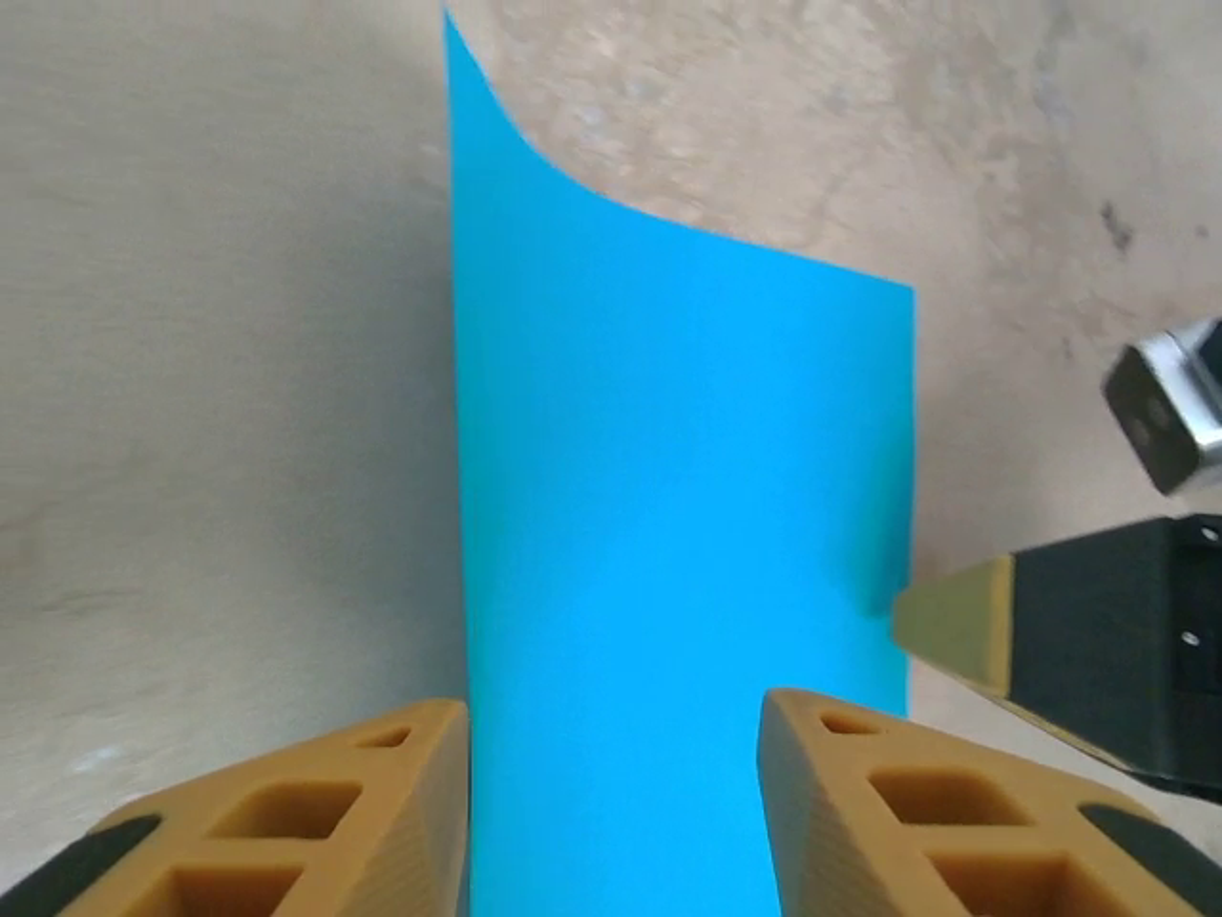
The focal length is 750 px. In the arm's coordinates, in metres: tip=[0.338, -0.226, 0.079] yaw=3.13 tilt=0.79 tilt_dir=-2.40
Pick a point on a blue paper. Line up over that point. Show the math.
Blue paper: at (684, 400)
Where the gripper would land: (419, 644)
Gap right in the picture ≈ 0.064 m
Gap up in the picture ≈ 0.052 m
Picture right, in the arm's axes = (cos(yaw), sin(yaw)) = (cos(3.13), sin(3.13)) = (-1.000, 0.012)
Picture up, in the arm's axes = (-sin(yaw), cos(yaw)) = (-0.012, -1.000)
Move = gap right · picture right + gap up · picture up = 0.064 · (-1.000, 0.012) + 0.052 · (-0.012, -1.000) = (-0.065, -0.051) m
New position = tip + move = (0.338, -0.226) + (-0.065, -0.051) = (0.273, -0.277) m
Distance to move = √((-0.065)² + (-0.051)²) = 0.083 m
Lined up before the move (within 0.02 m)? 0.083 ≥ 0.02, so no
